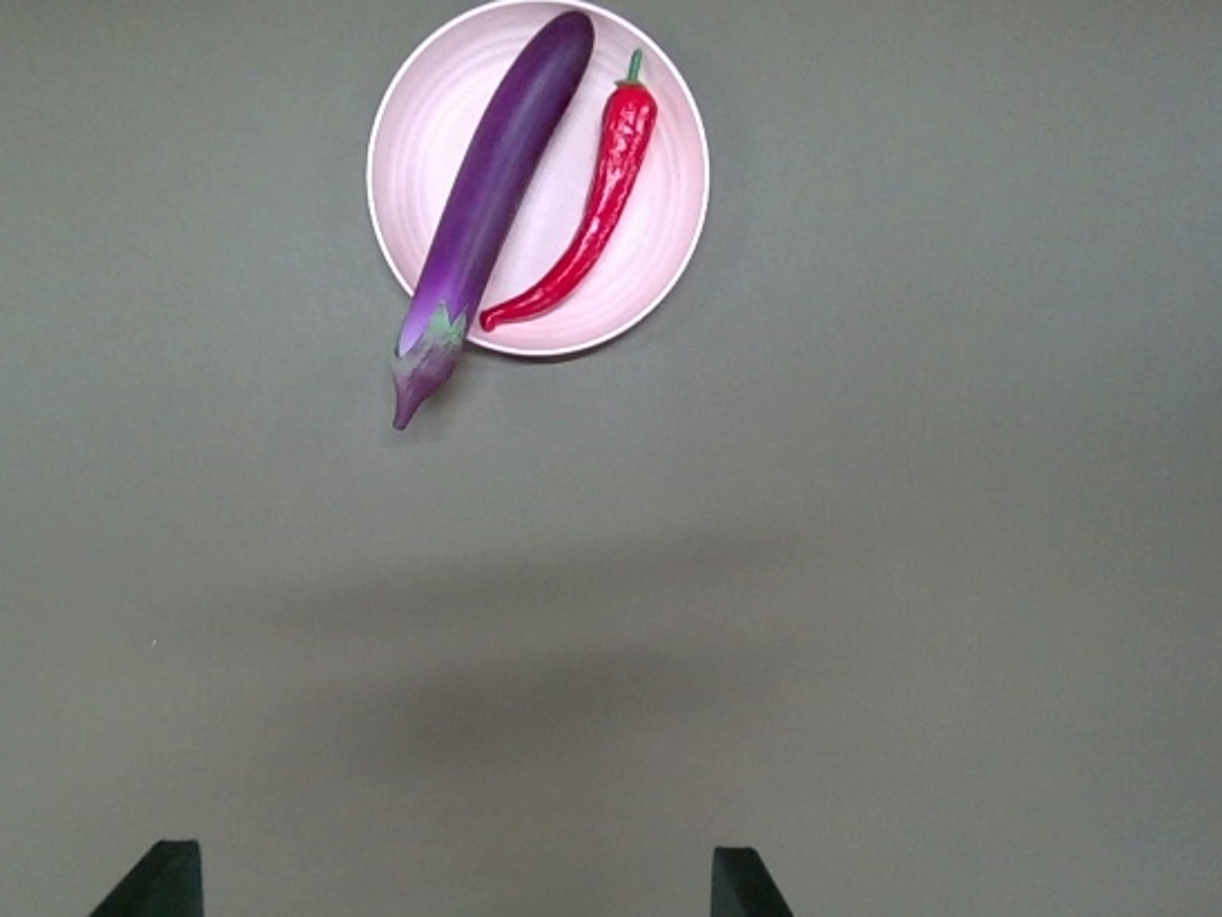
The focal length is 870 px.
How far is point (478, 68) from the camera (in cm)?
50.1
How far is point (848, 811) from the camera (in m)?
0.587
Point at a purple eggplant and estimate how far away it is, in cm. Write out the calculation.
Position in the image: (531, 101)
Opposite edges: (446, 201), (510, 229)
Span in pixels = √((510 - 446)² + (229 - 201)²) = 70 px
Actual span ≈ 3.8 cm
Depth = focal length × actual span / span in pixels = 870 × 3.8 / 70 = 47.2 cm
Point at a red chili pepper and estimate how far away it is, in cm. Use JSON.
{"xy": [629, 114], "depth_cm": 48.8}
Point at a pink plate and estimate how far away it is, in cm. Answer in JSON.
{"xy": [442, 90], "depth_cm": 50.1}
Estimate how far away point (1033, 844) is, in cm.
59.2
